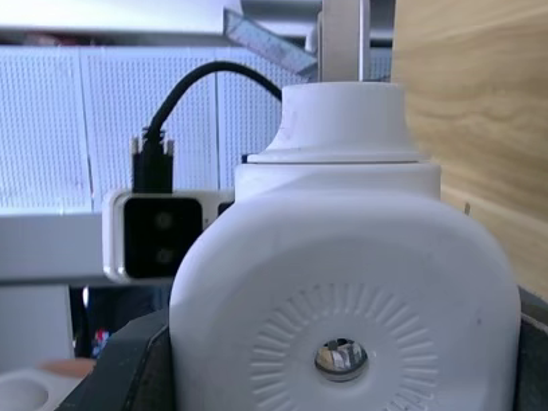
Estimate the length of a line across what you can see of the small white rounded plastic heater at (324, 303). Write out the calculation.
Real span ≈ 5.4 cm
Opposite edges: (171, 303), (519, 303)
Span in pixels = 519 - 171 = 348 px
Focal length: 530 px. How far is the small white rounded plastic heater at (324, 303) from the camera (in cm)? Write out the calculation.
Depth = focal length × real span / span in pixels = 530 × 5.4 / 348 = 8.2 cm
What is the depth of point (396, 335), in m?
0.082
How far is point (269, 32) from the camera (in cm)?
105.4
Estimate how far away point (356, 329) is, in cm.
8.2
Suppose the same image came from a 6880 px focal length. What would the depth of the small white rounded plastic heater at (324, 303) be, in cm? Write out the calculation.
Depth = focal length × real span / span in pixels = 6880 × 5.4 / 348 = 106.8 cm
